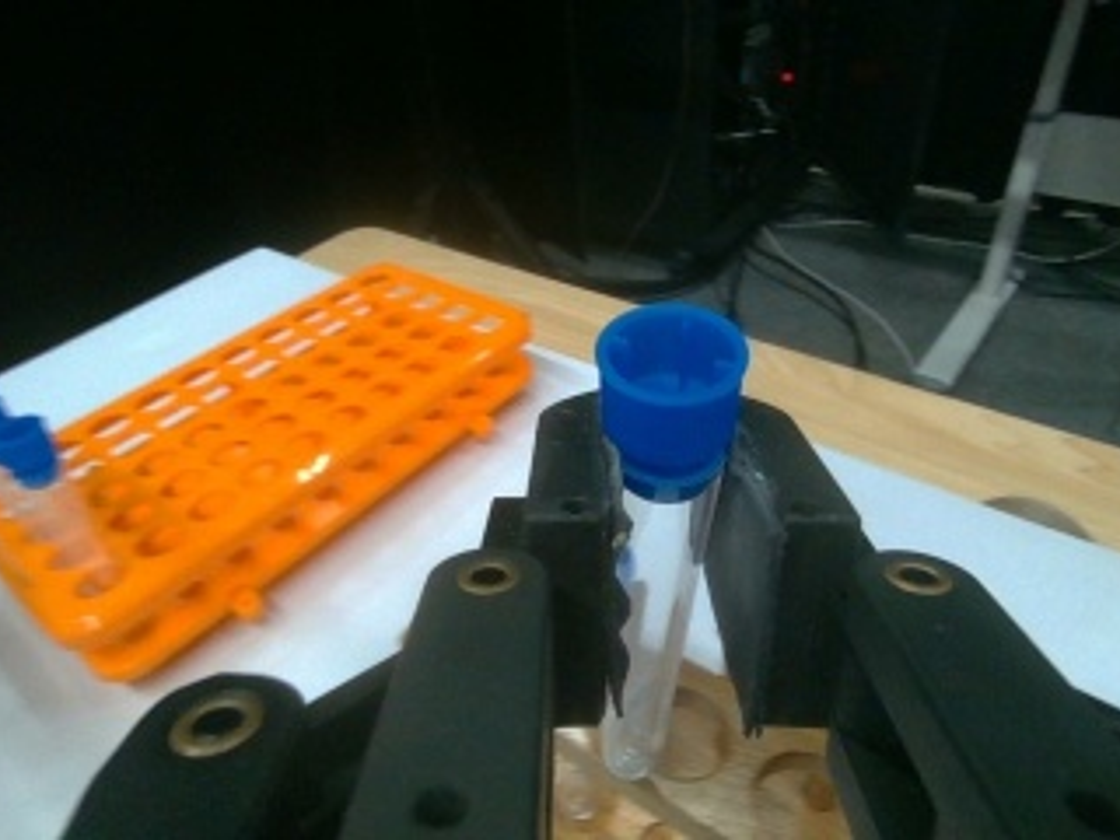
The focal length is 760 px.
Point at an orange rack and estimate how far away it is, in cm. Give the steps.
Position in the image: (246, 453)
Edge pixels: (19, 598), (527, 325)
Size in the image = sqrt((527 - 19)^2 + (598 - 325)^2) = 577 px
True size ≈ 23.7 cm
Depth = focal length * true size / size in the image = 760 * 23.7 / 577 = 31.2 cm
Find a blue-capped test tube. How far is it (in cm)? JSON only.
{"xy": [670, 348], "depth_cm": 8.3}
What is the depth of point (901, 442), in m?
0.395
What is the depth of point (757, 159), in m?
1.804
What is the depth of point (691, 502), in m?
0.086
